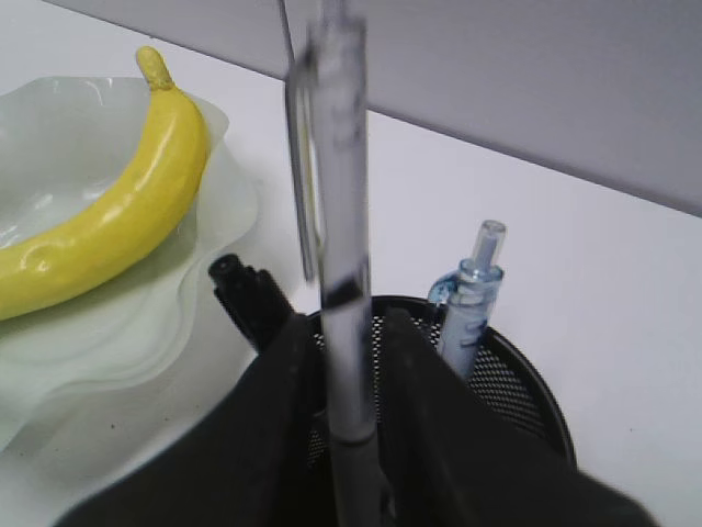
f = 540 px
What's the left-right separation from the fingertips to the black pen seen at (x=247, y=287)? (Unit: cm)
left by 2.3
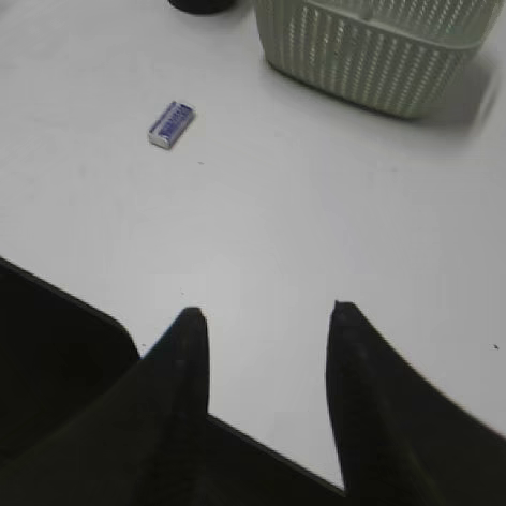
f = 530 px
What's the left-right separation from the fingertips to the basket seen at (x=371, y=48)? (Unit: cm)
right by 8.6
